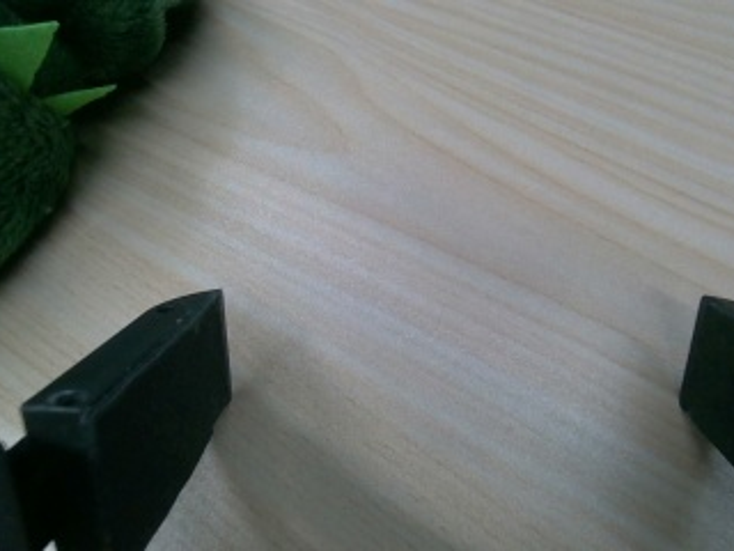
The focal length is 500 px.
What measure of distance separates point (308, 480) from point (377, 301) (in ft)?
0.126

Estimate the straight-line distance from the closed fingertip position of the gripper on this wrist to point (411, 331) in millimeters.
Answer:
11

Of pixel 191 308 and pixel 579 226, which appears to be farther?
pixel 579 226

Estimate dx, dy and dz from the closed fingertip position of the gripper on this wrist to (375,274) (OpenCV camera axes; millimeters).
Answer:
(-16, -7, 2)

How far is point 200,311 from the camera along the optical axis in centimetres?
7.7

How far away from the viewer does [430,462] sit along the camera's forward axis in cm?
9.4

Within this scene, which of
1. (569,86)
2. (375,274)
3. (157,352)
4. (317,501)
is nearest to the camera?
(157,352)

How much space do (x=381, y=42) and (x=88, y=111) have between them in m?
0.085

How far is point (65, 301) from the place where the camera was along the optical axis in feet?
0.377

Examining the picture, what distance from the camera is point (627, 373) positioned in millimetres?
98

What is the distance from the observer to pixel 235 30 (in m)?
0.155

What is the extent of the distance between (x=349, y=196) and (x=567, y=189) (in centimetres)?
5.4

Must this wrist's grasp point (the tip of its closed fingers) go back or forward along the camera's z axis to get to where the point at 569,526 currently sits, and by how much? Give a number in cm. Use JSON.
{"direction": "back", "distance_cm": 2.5}

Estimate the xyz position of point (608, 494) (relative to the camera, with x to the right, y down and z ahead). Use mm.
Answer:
(45, 41, 89)

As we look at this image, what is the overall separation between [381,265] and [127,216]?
6.3 cm

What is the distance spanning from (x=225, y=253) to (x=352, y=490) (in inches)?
2.34

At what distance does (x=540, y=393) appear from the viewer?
9.8 centimetres

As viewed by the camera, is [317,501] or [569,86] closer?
[317,501]

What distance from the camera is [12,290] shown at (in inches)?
4.63

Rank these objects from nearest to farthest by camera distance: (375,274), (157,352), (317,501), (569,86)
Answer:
(157,352), (317,501), (375,274), (569,86)

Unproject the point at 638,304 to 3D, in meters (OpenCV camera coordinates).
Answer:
(0.060, 0.006, 0.105)

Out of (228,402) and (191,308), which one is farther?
(228,402)

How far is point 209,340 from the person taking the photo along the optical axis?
7.9cm

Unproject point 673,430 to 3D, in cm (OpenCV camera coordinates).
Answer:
(6.0, 3.0, 9.3)

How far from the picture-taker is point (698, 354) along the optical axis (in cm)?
7.7

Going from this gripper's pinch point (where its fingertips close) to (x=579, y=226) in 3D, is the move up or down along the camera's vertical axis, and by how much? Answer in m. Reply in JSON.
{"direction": "up", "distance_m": 0.018}

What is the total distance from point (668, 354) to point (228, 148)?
0.380ft
